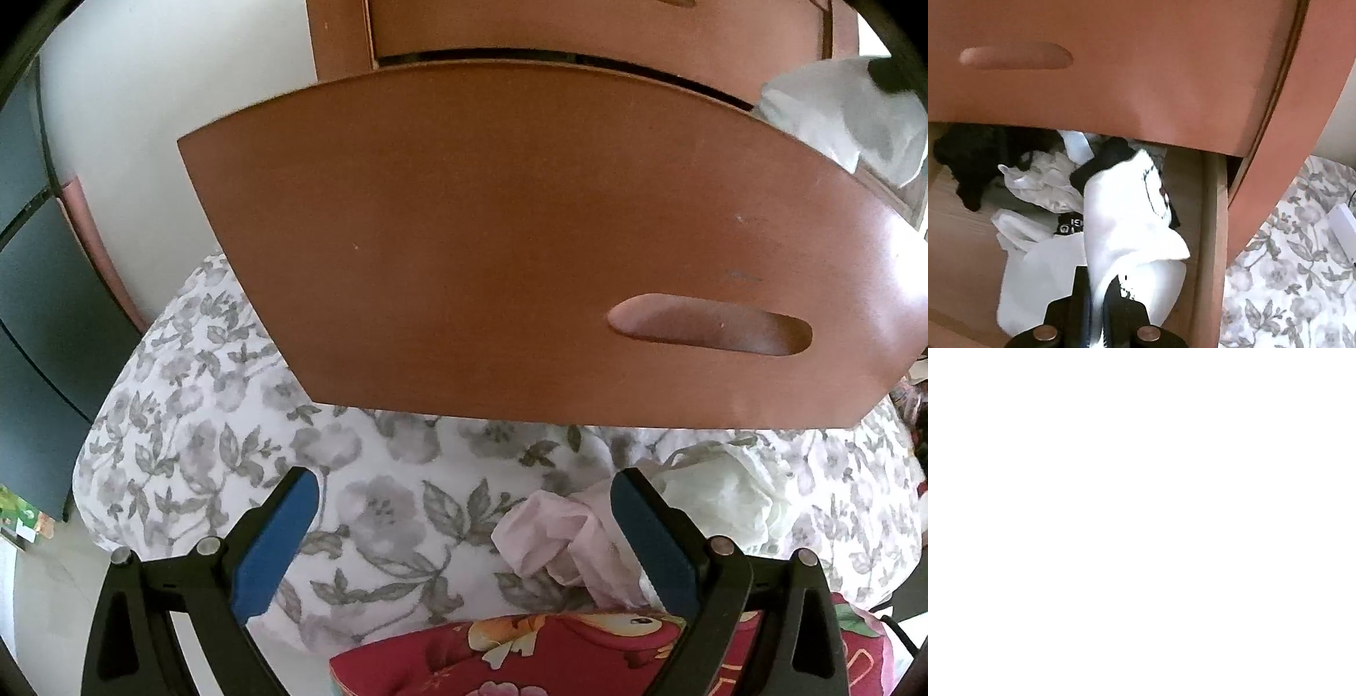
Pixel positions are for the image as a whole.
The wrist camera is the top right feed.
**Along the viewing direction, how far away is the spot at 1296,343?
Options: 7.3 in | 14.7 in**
14.7 in

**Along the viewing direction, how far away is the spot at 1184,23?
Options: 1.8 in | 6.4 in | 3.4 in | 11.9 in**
6.4 in

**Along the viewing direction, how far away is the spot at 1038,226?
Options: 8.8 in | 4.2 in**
8.8 in

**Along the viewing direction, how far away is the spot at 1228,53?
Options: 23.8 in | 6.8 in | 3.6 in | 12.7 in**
6.8 in

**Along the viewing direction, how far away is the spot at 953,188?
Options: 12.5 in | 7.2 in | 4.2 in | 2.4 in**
12.5 in

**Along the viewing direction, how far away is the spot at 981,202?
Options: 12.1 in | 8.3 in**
12.1 in

